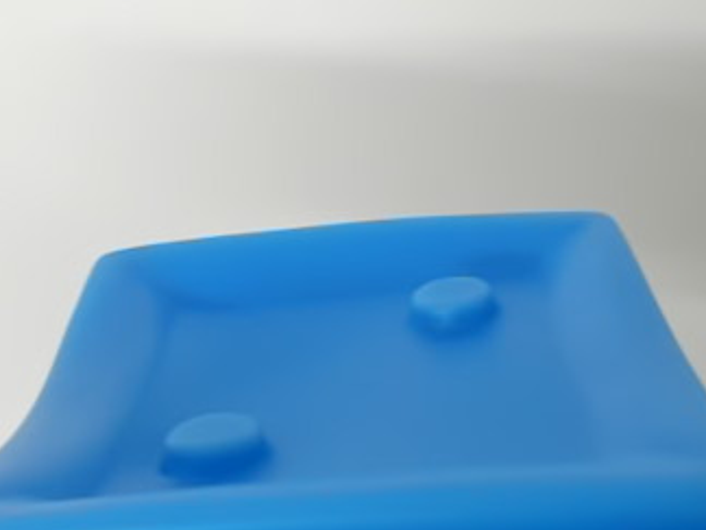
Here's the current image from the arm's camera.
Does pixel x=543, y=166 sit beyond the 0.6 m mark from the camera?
no
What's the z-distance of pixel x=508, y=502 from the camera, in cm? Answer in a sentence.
Seen from the camera, pixel x=508, y=502 lies at a depth of 7.5 cm.
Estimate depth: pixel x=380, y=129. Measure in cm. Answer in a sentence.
The depth of pixel x=380, y=129 is 25.9 cm.
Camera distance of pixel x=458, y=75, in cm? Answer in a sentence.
From the lens, pixel x=458, y=75 is about 25.4 cm away.
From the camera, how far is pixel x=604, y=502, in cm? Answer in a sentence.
From the viewpoint of this photo, pixel x=604, y=502 is 7.5 cm away.
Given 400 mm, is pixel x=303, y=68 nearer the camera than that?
yes
